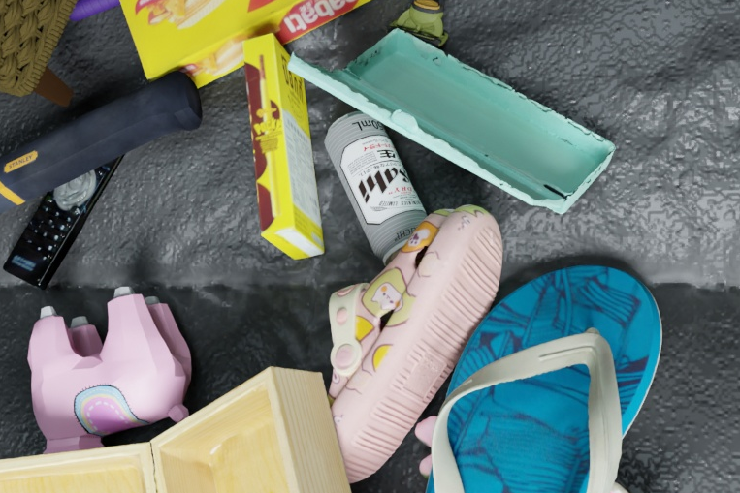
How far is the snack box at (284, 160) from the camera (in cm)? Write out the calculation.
Edges: (268, 34), (295, 259)
Real size across the view ≈ 16.1 cm
Size in the image = sqrt((295 - 268)^2 + (259 - 34)^2) = 227 px
Focal length ≈ 890 px
Depth = focal length * real size / size in the image = 890 * 16.1 / 227 = 63.1 cm
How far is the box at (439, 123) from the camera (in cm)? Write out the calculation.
Edges: (290, 56), (570, 207)
Real size across the view ≈ 20.7 cm
Size in the image = sqrt((570 - 290)^2 + (207 - 56)^2) = 318 px
Depth = focal length * real size / size in the image = 890 * 20.7 / 318 = 57.9 cm
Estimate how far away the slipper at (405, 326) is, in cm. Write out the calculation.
Edges: (492, 214), (337, 437)
Real size across the view ≈ 17.5 cm
Size in the image = sqrt((492 - 337)^2 + (437 - 214)^2) = 272 px
Depth = focal length * real size / size in the image = 890 * 17.5 / 272 = 57.3 cm
